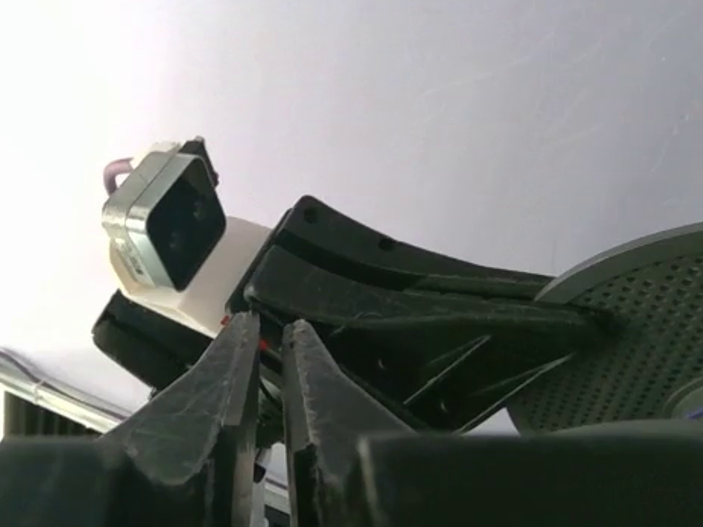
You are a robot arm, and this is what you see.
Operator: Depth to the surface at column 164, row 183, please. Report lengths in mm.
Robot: The depth is 247 mm.
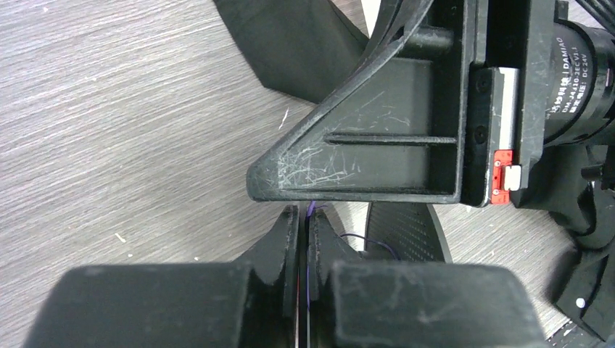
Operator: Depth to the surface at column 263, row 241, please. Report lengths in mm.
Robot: The depth is 98 mm.
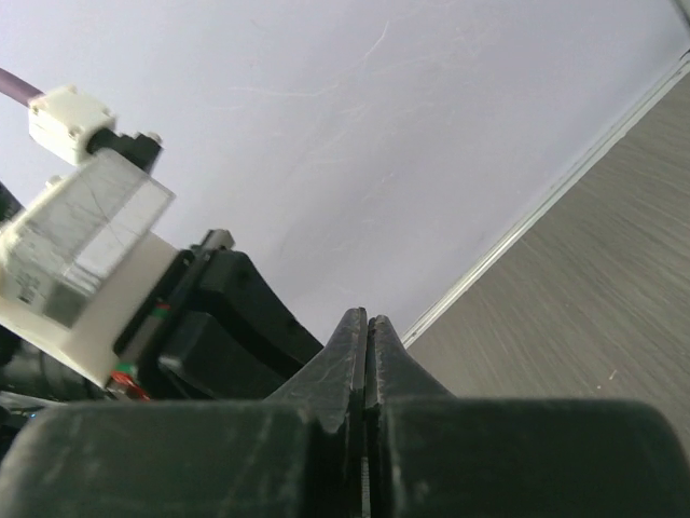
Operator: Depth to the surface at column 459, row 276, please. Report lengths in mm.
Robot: The depth is 706 mm.
